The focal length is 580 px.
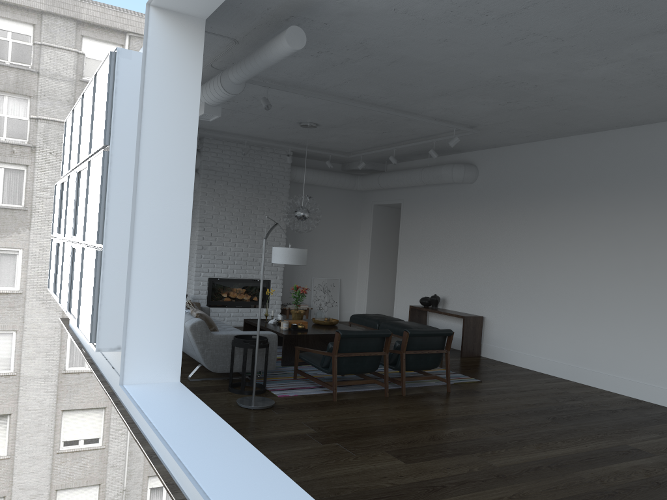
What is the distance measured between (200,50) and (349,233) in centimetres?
848

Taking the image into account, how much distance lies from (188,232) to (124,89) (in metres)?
1.61

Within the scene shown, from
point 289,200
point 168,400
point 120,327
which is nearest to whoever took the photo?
point 168,400

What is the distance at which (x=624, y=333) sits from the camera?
6.91 meters

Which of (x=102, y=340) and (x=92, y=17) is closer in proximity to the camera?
(x=102, y=340)

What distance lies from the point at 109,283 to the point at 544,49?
3.93 meters

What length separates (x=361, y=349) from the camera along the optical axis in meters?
5.89

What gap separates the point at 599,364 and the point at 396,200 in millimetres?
5045

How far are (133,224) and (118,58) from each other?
1741 millimetres

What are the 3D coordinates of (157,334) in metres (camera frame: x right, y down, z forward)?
(-1.08, 0.52, 3.54)

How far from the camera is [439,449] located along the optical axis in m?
4.48

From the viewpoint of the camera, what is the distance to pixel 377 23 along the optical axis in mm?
4390

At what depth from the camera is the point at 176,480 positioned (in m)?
3.57

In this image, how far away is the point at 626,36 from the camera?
14.1 feet

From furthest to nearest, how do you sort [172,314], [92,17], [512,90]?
[92,17] → [512,90] → [172,314]

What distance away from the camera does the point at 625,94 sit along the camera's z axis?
5707 millimetres

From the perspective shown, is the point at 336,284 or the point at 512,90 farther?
the point at 336,284

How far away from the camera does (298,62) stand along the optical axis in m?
5.46

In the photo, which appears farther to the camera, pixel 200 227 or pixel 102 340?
pixel 200 227

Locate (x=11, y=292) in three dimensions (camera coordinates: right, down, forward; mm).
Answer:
(-7822, 1036, 14027)

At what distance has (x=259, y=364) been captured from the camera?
614cm

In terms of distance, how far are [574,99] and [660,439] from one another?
340cm

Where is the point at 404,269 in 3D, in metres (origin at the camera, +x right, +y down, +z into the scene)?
(1.32, 0.36, 10.72)
